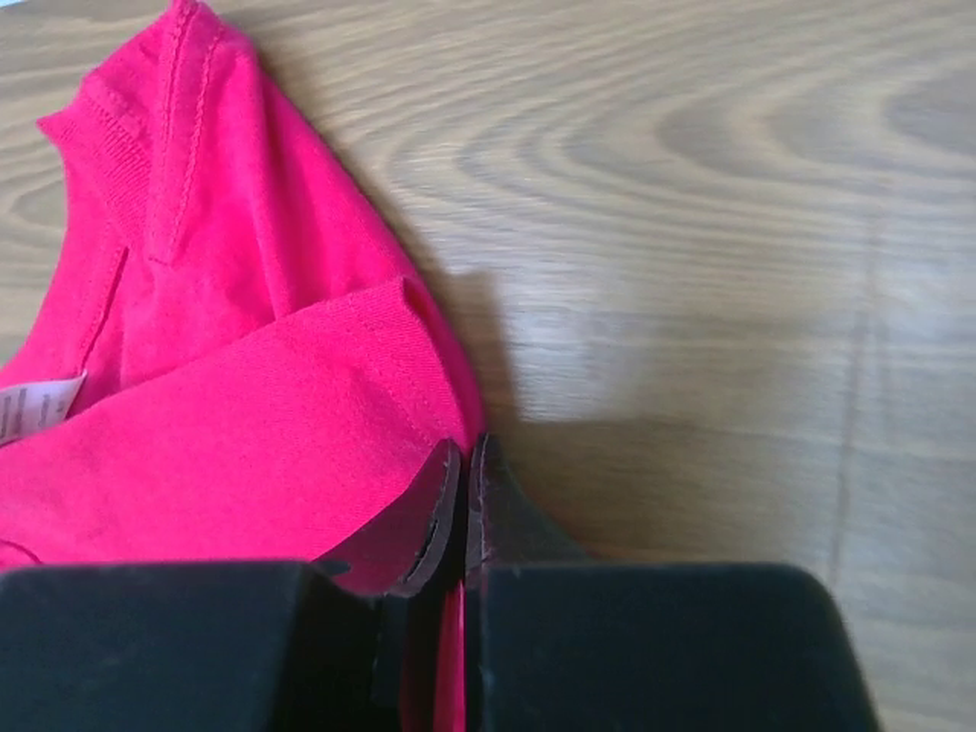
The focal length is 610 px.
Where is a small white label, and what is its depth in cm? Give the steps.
Pixel: (32, 407)
Edge pixels: (38, 383), (45, 428)
Size in pixels = sqrt((45 - 38)**2 + (428 - 383)**2) = 46 px
Real size ~ 1.5 cm
Depth = focal length * real size / size in pixels = 610 * 1.5 / 46 = 19.9 cm
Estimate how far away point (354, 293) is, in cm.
14.0
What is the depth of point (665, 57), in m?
0.12
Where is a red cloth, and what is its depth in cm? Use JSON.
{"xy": [269, 354], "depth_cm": 15.2}
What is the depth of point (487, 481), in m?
0.11
